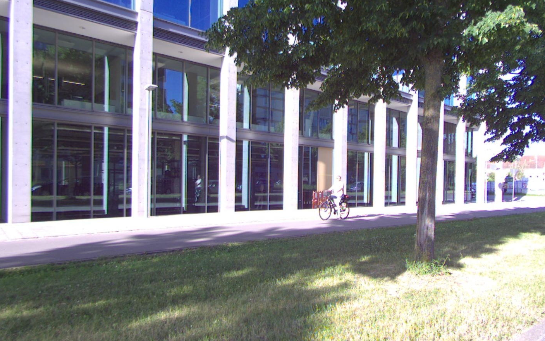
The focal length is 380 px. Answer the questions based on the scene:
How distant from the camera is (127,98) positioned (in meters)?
15.7

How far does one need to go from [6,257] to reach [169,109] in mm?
34395

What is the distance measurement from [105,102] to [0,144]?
4744 millimetres

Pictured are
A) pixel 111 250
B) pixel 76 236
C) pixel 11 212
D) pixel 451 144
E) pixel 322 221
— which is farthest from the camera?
pixel 451 144

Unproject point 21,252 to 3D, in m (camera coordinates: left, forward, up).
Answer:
(4.95, 7.64, -1.56)

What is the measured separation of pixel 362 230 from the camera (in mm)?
12073

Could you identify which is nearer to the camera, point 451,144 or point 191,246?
point 191,246

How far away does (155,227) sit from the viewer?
37.4ft

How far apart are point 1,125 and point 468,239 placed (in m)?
16.0

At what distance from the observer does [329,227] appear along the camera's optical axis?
1239cm

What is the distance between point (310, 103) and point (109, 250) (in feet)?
17.4

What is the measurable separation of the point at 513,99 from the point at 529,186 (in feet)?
151

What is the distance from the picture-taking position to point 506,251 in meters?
7.90

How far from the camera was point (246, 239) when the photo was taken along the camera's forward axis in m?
9.78

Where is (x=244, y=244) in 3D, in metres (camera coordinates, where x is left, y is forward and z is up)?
(0.66, 9.08, -1.70)

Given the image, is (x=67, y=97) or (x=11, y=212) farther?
(x=67, y=97)

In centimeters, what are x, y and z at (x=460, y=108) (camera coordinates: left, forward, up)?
(-709, 1446, 224)

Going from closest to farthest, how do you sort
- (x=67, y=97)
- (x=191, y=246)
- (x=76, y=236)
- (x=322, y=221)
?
(x=191, y=246) → (x=76, y=236) → (x=322, y=221) → (x=67, y=97)

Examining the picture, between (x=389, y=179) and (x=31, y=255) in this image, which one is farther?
(x=389, y=179)

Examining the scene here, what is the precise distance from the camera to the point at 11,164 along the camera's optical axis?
11520mm

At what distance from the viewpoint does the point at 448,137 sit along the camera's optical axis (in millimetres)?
32907

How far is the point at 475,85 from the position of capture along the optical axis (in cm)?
1596

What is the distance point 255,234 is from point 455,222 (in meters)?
8.27
